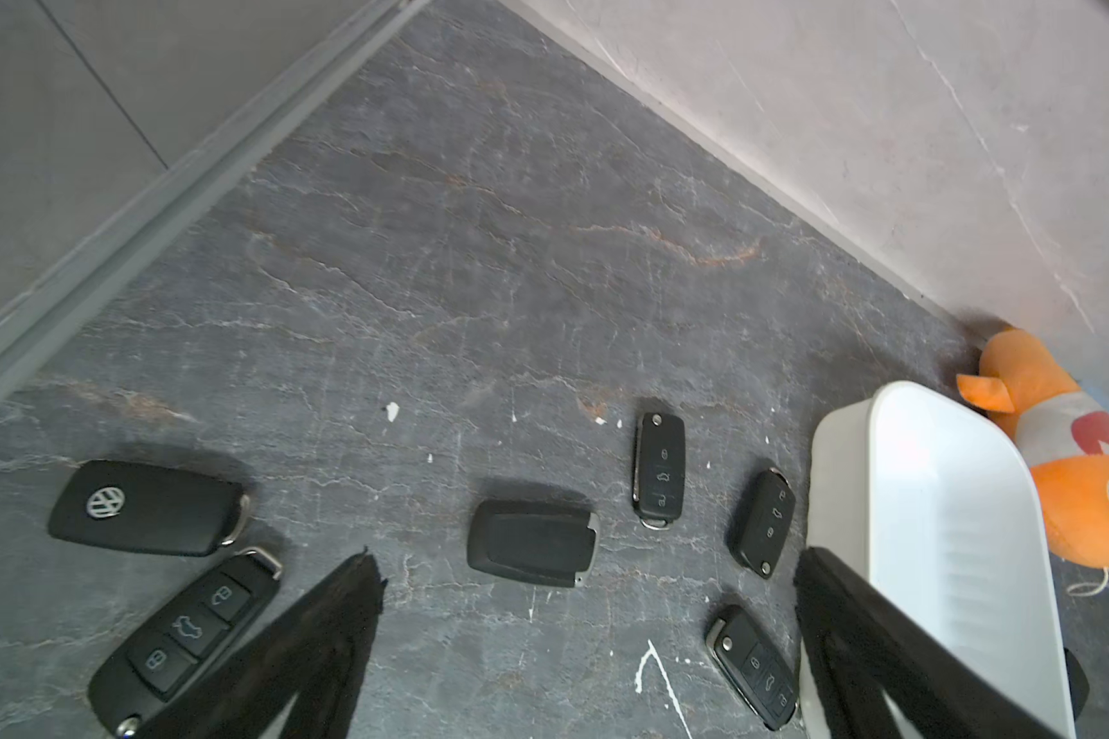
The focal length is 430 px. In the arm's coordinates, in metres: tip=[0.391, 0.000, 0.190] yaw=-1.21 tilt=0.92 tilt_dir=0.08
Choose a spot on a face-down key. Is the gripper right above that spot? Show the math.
Face-down key: at (533, 542)
Spot straight below the gripper: (486, 551)
Gap right in the picture ≈ 0.025 m
Gap up in the picture ≈ 0.003 m
Picture right, in the arm's axes = (cos(yaw), sin(yaw)) = (cos(-1.21), sin(-1.21)) = (0.353, -0.936)
Picture up, in the arm's axes = (-sin(yaw), cos(yaw)) = (0.936, 0.353)
Move = gap right · picture right + gap up · picture up = 0.025 · (0.353, -0.936) + 0.003 · (0.936, 0.353) = (0.012, -0.022) m
New position = tip + move = (0.391, 0.000) + (0.012, -0.022) = (0.403, -0.022) m
Distance to move = √(0.012² + (-0.022)²) = 0.025 m
Lined up (within 0.02 m)? 0.025 ≥ 0.02, so no
